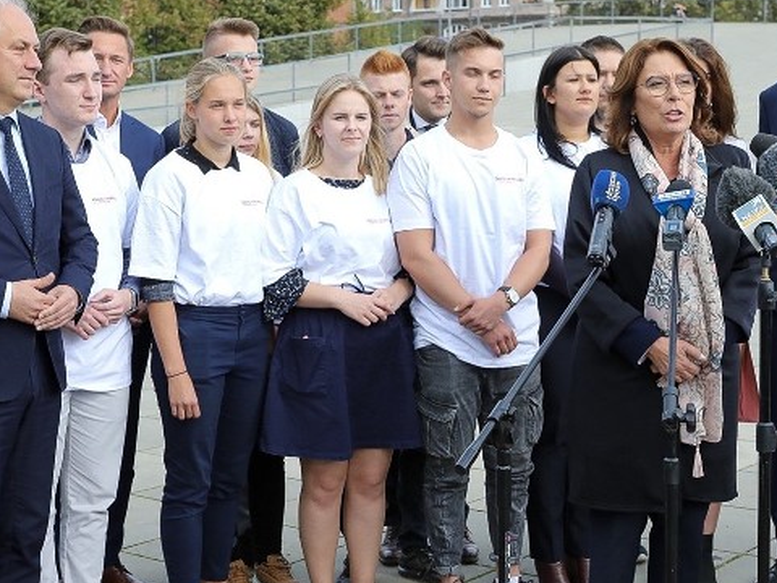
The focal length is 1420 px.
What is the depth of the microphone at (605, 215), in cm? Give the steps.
Edges: (614, 171), (593, 266)
True span across the line of sight ≈ 27.4 cm
Apparent span = √((614 − 593)² + (266 − 171)²) = 97 px
Depth = focal length × true span / apparent span = 1420 × 27.4 / 97 = 401.1 cm
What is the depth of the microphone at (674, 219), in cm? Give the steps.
Edges: (678, 179), (664, 250)
True span across the line of sight ≈ 19.4 cm
Apparent span = √((678 − 664)² + (250 − 179)²) = 72 px
Depth = focal length × true span / apparent span = 1420 × 19.4 / 72 = 382.6 cm
